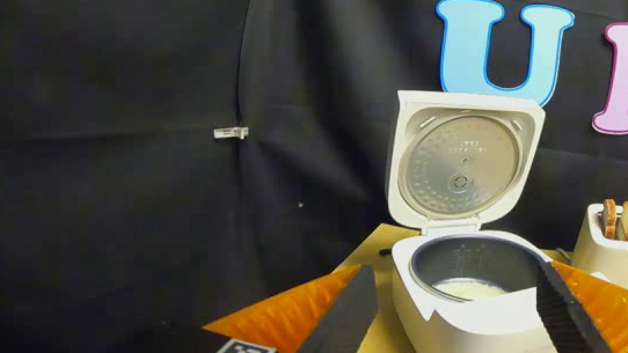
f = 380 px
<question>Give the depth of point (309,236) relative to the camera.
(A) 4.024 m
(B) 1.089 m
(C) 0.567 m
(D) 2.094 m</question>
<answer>B</answer>
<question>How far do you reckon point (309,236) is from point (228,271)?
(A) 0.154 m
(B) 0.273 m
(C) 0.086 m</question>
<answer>B</answer>
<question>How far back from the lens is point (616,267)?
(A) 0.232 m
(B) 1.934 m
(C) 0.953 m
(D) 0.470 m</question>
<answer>D</answer>
